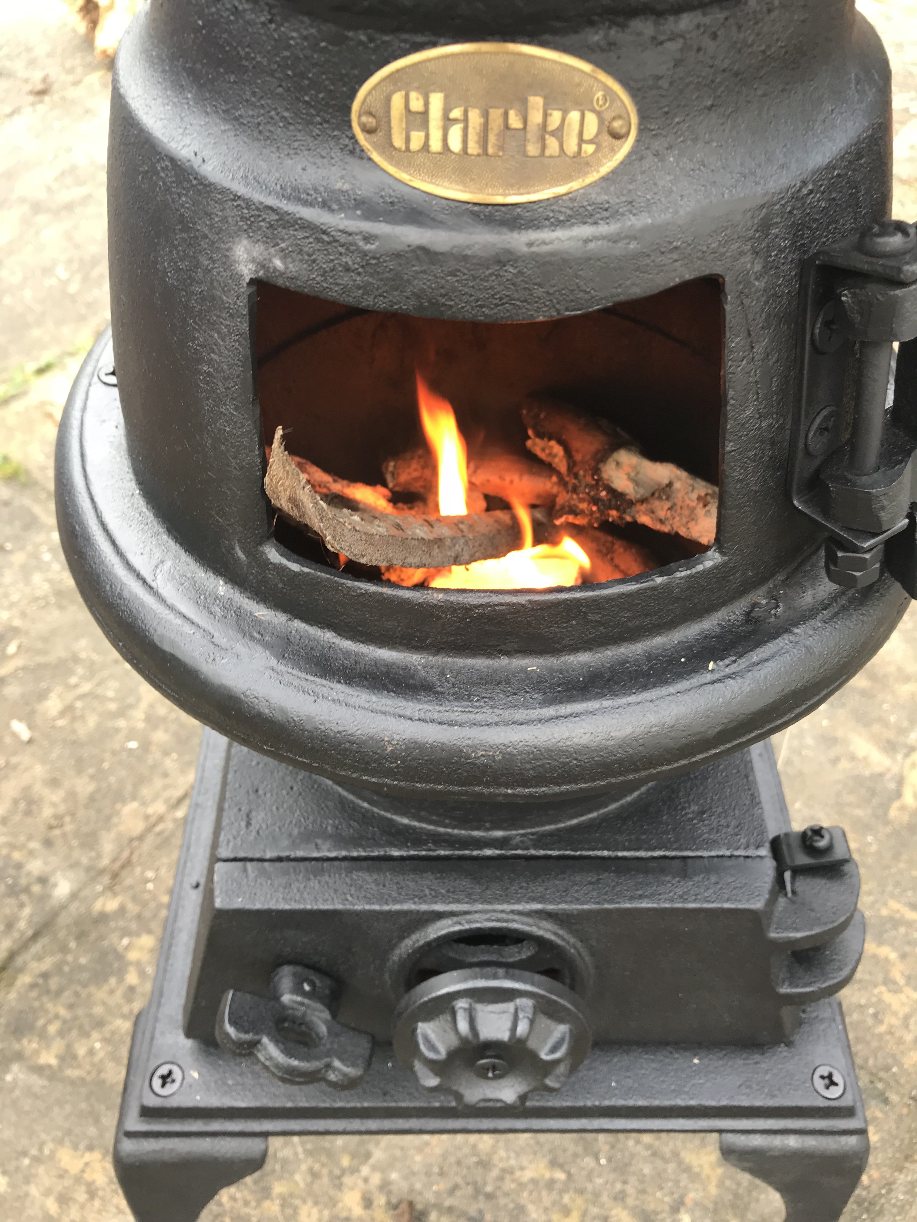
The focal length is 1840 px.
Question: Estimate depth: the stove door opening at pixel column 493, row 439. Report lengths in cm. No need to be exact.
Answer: Close to 82 centimetres.

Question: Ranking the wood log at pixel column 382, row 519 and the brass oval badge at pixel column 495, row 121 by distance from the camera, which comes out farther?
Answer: The wood log.

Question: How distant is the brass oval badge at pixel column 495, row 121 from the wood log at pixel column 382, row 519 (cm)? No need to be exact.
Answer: That's roughly 19 centimetres.

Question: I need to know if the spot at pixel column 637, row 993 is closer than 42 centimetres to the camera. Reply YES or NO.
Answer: NO

